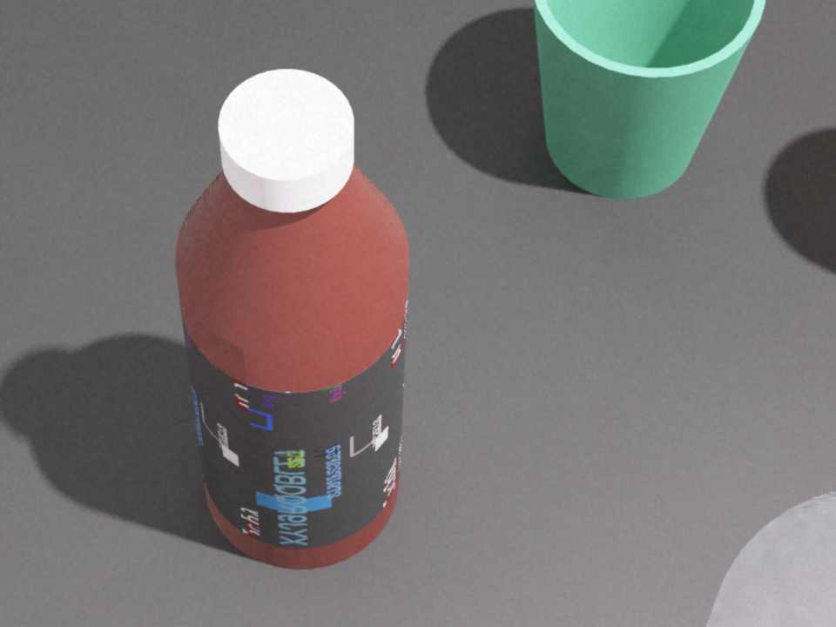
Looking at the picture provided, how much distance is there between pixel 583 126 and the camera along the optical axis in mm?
661

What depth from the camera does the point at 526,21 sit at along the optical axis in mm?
731

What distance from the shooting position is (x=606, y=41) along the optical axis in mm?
701

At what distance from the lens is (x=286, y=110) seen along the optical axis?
488mm

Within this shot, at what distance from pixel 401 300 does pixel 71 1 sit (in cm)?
24.8

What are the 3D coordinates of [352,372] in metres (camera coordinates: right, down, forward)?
(-0.016, 0.014, 0.535)

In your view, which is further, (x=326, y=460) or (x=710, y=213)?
(x=710, y=213)

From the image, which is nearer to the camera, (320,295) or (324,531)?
(320,295)

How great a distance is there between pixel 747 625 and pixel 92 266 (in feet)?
1.056

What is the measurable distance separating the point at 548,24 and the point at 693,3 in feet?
0.226

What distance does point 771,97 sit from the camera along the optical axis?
0.718m

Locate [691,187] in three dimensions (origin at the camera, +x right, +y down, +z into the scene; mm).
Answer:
(88, -40, 699)

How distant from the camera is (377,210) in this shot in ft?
1.704

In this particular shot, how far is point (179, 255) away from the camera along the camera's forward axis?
529mm

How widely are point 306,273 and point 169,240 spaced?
18.6 cm

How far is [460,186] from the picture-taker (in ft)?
2.287

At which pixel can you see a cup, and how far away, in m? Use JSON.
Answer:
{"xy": [631, 107], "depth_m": 0.640}

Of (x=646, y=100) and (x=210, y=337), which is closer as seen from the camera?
(x=210, y=337)
